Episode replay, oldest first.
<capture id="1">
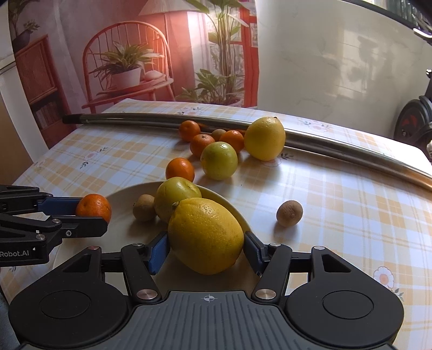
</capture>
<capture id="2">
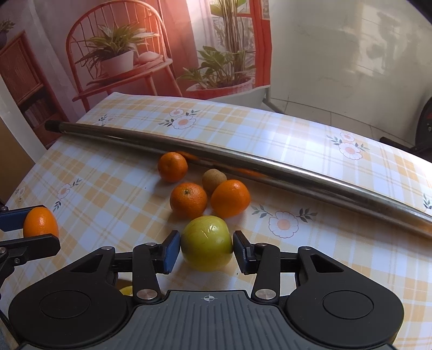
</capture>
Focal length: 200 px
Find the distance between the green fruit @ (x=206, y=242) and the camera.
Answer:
13.2 cm
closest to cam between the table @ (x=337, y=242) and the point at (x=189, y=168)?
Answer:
the table @ (x=337, y=242)
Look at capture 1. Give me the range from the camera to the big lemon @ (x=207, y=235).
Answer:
12.0 cm
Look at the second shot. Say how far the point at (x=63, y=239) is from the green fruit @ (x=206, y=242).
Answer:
21.0 cm
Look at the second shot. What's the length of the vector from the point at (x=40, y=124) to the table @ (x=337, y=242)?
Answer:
108.5 cm
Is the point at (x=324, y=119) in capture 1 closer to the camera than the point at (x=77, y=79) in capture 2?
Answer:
no
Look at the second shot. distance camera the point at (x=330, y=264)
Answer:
7.0 cm
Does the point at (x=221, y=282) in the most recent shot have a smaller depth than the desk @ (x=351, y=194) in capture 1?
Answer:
yes
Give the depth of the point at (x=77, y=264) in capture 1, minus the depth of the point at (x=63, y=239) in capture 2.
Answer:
-14.2 cm
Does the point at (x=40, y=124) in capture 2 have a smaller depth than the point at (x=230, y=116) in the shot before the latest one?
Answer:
no
